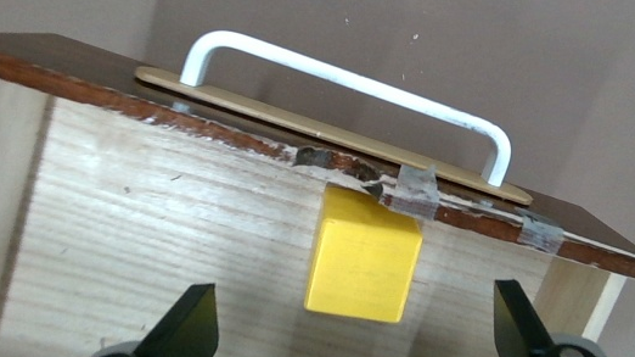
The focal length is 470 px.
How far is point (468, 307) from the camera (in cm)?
28.8
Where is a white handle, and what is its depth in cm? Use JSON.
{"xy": [198, 55], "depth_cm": 21.8}
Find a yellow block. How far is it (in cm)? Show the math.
Pixel: (366, 245)
Opposite edges: (314, 246), (414, 268)
Span in pixels = √((414 - 314)² + (268 - 246)²) = 102 px
Physical span ≈ 4.9 cm
Distance from the camera = focal length · physical span / span in pixels = 470 · 4.9 / 102 = 22.6 cm
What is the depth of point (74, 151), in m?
0.249
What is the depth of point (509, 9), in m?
0.371
